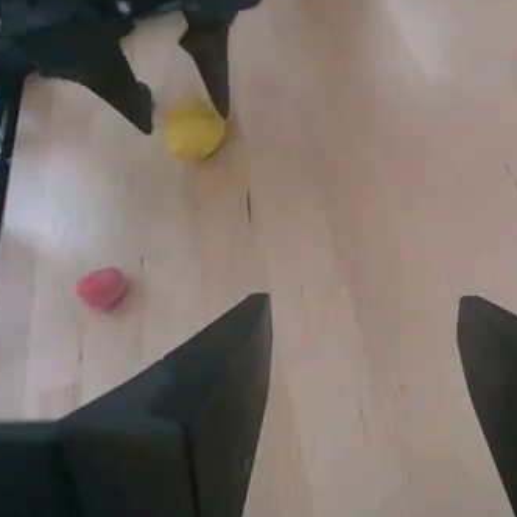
The distance from the camera to the yellow lemon near column 195, row 123 is 37 centimetres.
The yellow lemon near column 195, row 123 is positioned to the gripper's left.
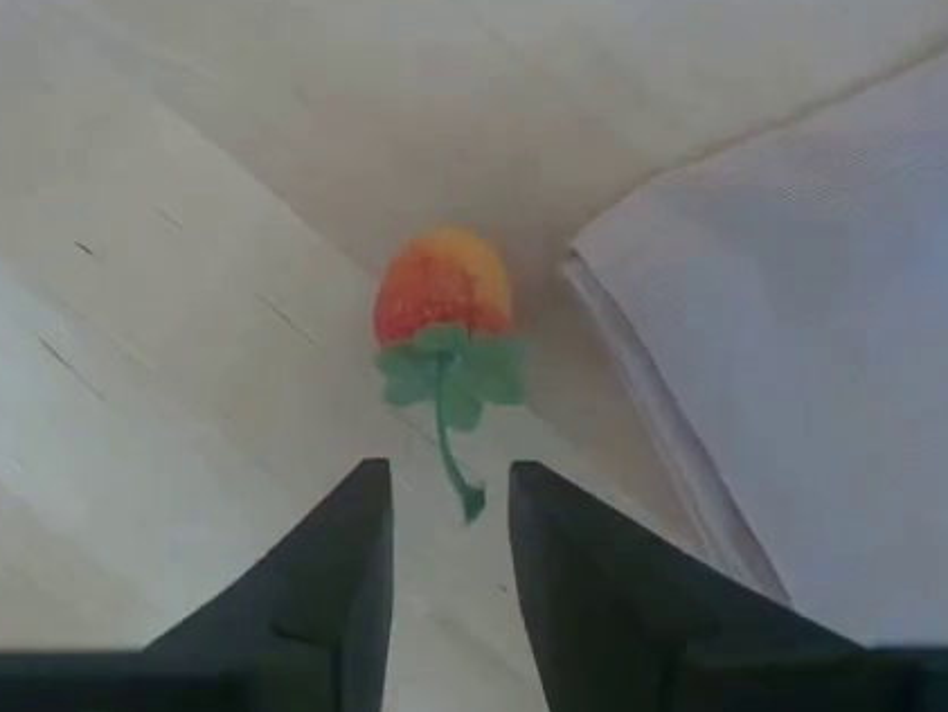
The distance from the camera to the pale cloth near column 852, row 282 is 11 centimetres.
The pale cloth near column 852, row 282 is positioned to the gripper's right.
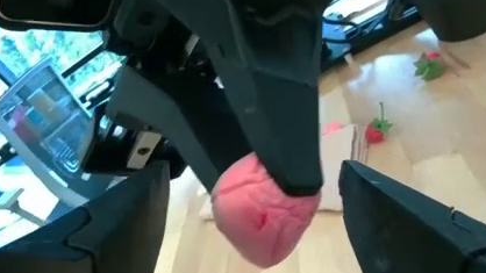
The distance from the camera to the strawberry near column 380, row 126 is 46 centimetres.
The strawberry near column 380, row 126 is positioned to the gripper's right.
